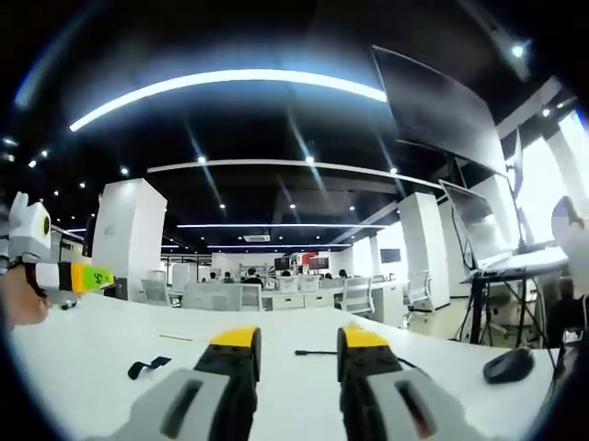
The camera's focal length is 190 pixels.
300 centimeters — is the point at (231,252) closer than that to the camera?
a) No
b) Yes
a
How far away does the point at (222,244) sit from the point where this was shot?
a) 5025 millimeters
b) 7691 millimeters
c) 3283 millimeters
a
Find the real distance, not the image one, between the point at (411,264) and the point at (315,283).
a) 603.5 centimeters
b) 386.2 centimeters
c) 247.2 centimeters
c
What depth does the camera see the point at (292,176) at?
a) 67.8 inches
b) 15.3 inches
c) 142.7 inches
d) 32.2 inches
c
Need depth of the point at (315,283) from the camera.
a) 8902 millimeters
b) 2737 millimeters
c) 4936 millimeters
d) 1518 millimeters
b
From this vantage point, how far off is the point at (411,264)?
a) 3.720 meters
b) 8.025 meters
a
